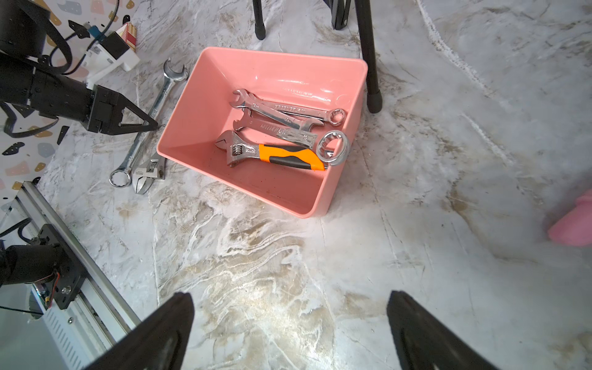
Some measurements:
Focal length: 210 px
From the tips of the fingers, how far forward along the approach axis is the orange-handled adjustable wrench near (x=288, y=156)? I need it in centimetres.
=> Around 20.3 centimetres.
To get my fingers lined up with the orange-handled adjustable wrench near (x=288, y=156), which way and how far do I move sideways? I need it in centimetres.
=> 0.8 centimetres to the left.
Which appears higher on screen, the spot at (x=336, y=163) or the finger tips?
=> The spot at (x=336, y=163).
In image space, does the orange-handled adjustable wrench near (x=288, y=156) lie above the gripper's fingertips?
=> Yes.
